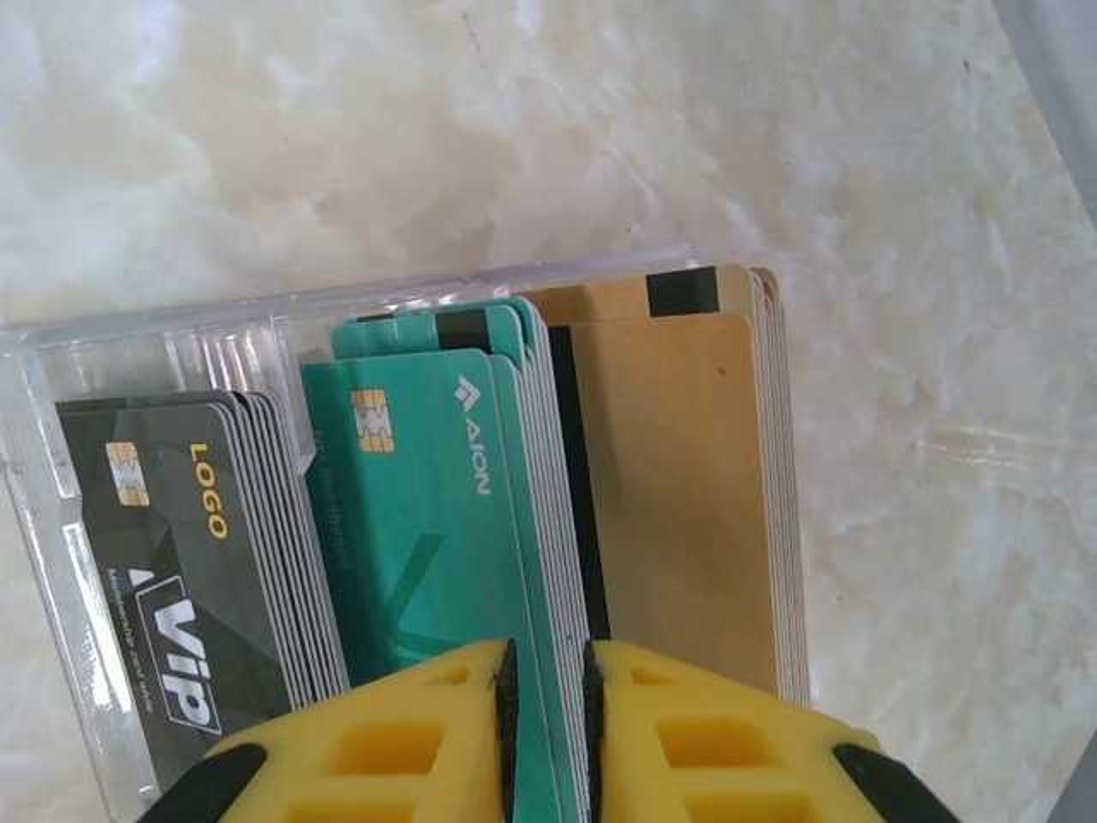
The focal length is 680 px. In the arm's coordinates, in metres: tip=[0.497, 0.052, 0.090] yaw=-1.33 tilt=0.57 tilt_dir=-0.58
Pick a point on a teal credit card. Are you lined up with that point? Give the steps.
Teal credit card: pixel (408, 475)
Where the gripper would land: (516, 639)
Gap right in the image ~ -0.013 m
Gap up in the image ~ 0.024 m
Image right, in the arm's axes = (cos(yaw), sin(yaw)) = (cos(-1.33), sin(-1.33)) = (0.238, -0.971)
Image up, in the arm's axes = (-sin(yaw), cos(yaw)) = (0.971, 0.238)
Move = gap right * image right + gap up * image up = -0.013 * (0.238, -0.971) + 0.024 * (0.971, 0.238) = (0.020, 0.018) m
New position = tip + move = (0.497, 0.052) + (0.020, 0.018) = (0.517, 0.070) m
Length of the move = sqrt(0.020**2 + 0.018**2) = 0.027 m
Lined up (within 0.02 m)? 0.027 >= 0.02, so no
